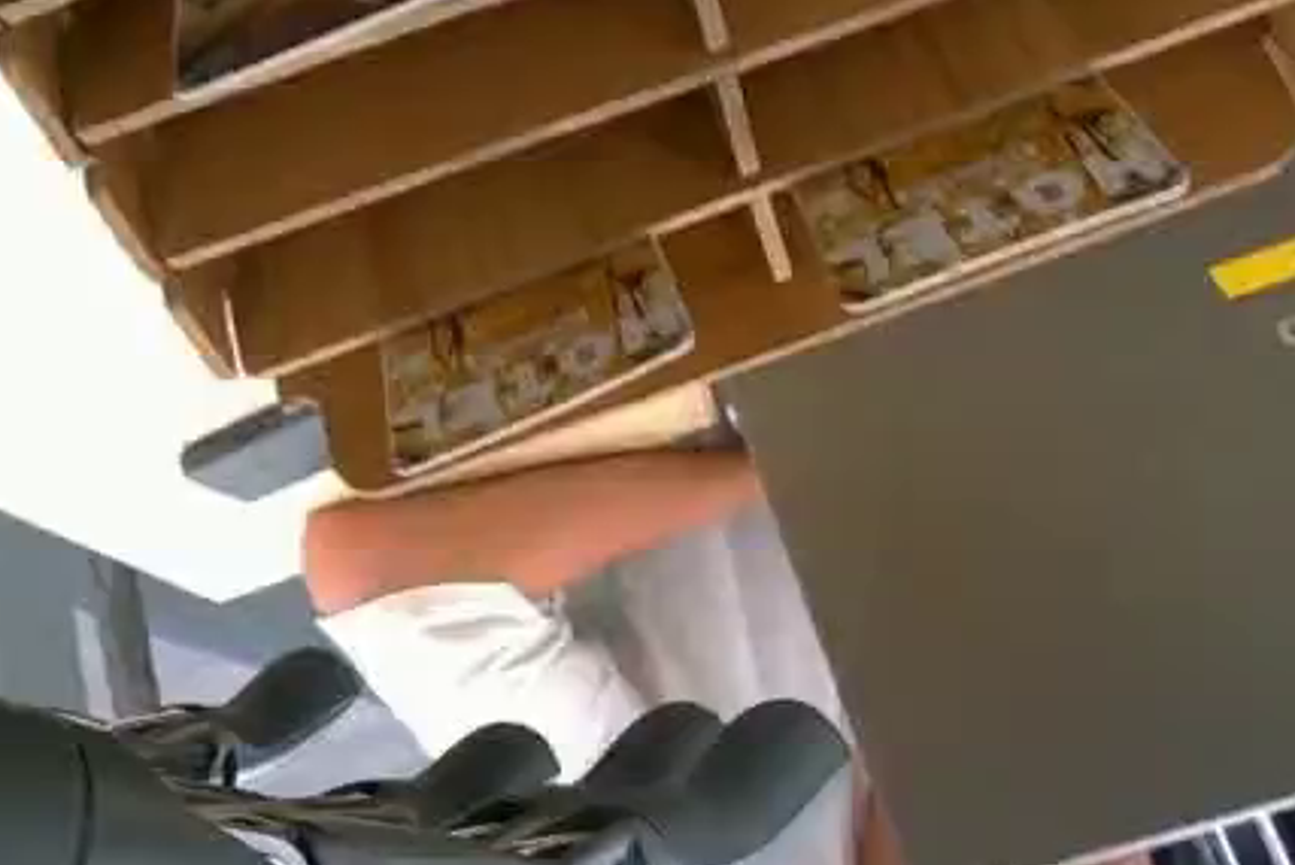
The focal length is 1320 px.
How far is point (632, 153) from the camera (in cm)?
23.4
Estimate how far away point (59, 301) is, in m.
0.423
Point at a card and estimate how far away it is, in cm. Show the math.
Pixel: (541, 347)
Edge pixels: (388, 411), (679, 297)
Size in the image = sqrt((679 - 388)^2 + (411 - 297)^2) = 313 px
Real size ≈ 5.4 cm
Distance = focal length * real size / size in the image = 1320 * 5.4 / 313 = 22.8 cm
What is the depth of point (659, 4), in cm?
21.4
